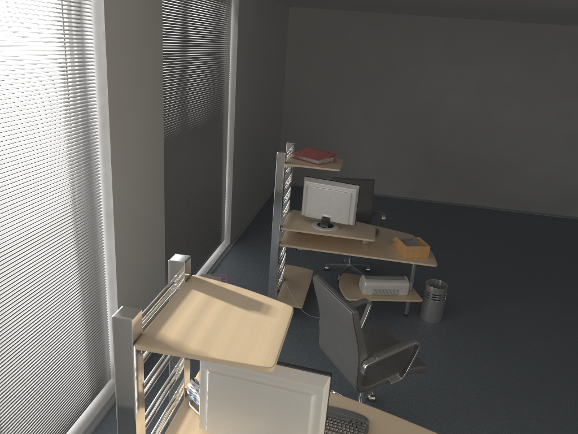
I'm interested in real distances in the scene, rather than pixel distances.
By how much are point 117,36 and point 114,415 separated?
2441mm

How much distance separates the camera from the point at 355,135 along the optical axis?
8.62 metres

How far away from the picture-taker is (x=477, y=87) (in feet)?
26.4

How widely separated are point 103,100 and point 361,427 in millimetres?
2289

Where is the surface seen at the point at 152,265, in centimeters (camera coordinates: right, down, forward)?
(-106, 38, 391)

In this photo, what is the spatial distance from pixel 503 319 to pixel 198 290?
13.0 ft

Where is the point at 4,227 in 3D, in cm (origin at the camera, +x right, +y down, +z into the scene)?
(-132, 5, 232)

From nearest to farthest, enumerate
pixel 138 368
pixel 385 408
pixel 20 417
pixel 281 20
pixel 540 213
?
1. pixel 138 368
2. pixel 20 417
3. pixel 385 408
4. pixel 281 20
5. pixel 540 213

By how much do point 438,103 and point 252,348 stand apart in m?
7.41

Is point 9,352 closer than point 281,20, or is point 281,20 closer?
point 9,352

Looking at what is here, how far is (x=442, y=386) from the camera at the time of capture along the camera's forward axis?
3921 mm

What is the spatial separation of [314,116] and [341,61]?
1.01m

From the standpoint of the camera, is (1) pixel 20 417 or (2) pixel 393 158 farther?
(2) pixel 393 158

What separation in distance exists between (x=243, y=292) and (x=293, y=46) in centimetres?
704

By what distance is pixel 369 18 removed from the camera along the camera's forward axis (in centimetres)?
800

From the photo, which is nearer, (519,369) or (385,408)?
(385,408)

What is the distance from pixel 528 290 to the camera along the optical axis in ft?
18.6

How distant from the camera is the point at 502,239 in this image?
7.20m

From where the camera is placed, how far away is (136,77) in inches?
128

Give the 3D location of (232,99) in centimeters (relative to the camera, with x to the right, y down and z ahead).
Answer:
(-64, -133, 565)

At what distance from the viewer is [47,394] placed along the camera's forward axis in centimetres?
282

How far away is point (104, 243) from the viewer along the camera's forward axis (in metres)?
3.27

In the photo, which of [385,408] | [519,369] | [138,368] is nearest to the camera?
[138,368]
